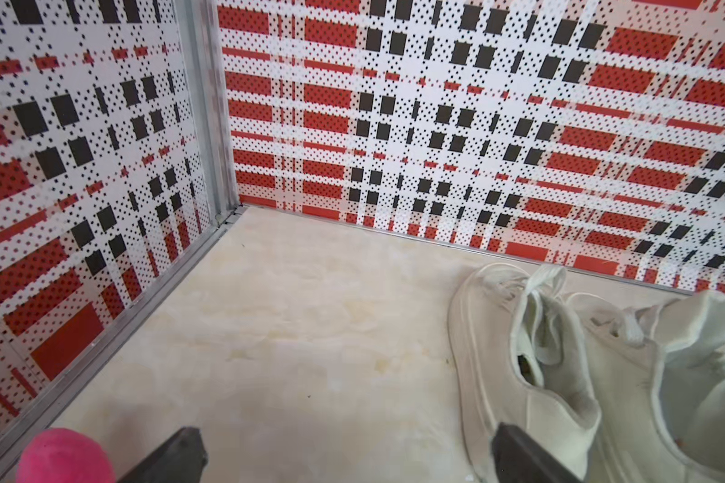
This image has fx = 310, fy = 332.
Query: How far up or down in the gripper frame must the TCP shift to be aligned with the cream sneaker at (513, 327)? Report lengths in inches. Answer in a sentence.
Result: The up/down move of the end effector in its own frame that lines it up with the cream sneaker at (513, 327) is 2.4 inches down.
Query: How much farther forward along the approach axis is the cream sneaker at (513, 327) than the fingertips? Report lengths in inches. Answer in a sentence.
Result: Only counting the approach direction, the cream sneaker at (513, 327) is forward of the fingertip plane by 5.4 inches.
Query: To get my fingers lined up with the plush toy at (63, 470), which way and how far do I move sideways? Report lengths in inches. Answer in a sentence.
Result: The arm's lateral step to align the jaws with the plush toy at (63, 470) is 5.7 inches left.
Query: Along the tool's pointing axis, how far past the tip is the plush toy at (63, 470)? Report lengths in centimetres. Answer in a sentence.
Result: For the fingertips to be even with the plush toy at (63, 470), the arm must advance 3.4 centimetres.
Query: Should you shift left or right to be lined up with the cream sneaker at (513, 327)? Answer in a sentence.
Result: With respect to the fingers, the cream sneaker at (513, 327) is located on the right.
